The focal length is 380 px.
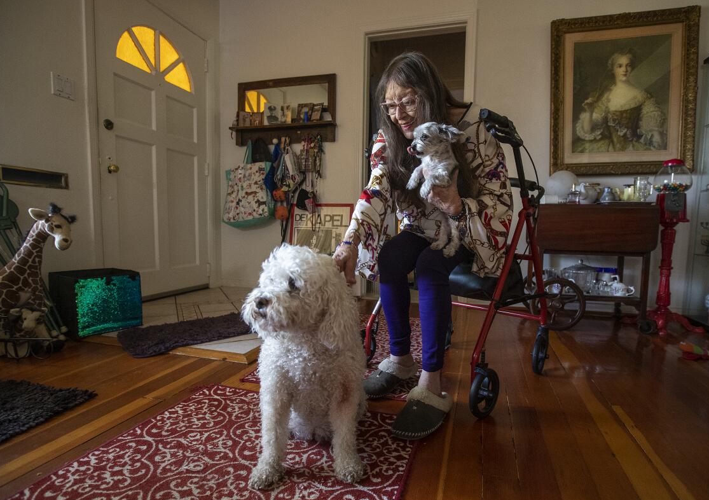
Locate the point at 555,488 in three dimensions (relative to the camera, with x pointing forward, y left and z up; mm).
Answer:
(899, -483, -574)

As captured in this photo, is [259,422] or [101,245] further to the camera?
[101,245]

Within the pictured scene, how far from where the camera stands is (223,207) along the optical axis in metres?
3.73

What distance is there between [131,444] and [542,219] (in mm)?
2519

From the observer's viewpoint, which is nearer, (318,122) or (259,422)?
(259,422)

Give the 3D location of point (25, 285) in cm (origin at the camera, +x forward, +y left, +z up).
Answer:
(173, 151, -16)

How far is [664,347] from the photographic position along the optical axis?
2.05m

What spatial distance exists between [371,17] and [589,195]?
2.28 meters

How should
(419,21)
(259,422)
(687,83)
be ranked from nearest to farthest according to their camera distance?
1. (259,422)
2. (687,83)
3. (419,21)

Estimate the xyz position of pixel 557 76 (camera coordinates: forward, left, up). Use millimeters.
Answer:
(2838, -1519, 1301)

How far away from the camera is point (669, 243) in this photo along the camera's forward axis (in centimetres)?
247

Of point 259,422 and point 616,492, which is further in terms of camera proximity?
point 259,422

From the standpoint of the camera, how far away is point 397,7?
125 inches

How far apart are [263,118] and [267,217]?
93cm

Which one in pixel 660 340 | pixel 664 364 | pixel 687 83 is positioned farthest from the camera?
pixel 687 83

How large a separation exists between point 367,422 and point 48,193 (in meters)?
2.27

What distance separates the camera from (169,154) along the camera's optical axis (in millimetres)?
3186

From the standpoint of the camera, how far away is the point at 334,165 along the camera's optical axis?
341cm

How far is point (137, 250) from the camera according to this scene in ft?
9.42

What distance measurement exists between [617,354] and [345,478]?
5.57 feet

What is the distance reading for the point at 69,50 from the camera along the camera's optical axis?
232 cm

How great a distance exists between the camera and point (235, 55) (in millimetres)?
3651

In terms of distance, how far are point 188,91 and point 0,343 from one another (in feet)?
8.11
